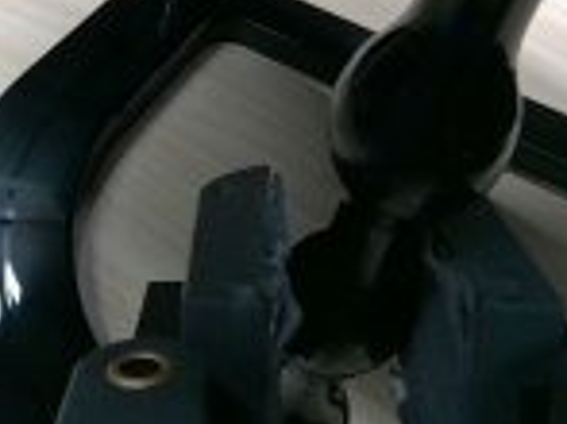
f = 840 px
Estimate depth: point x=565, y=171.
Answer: Somewhere near 12.6 in.
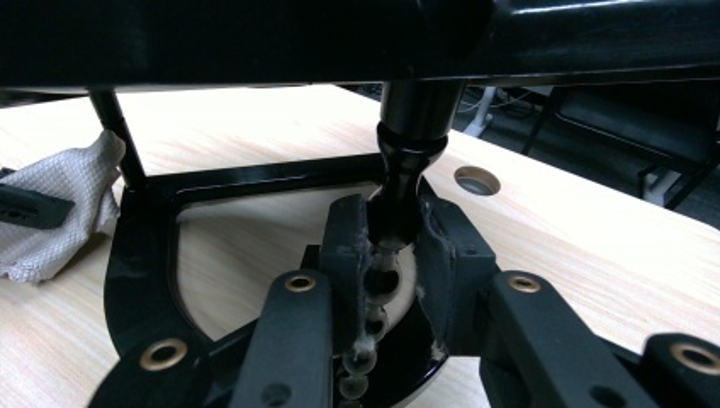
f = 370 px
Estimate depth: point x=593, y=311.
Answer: Somewhere near 11.3 in.
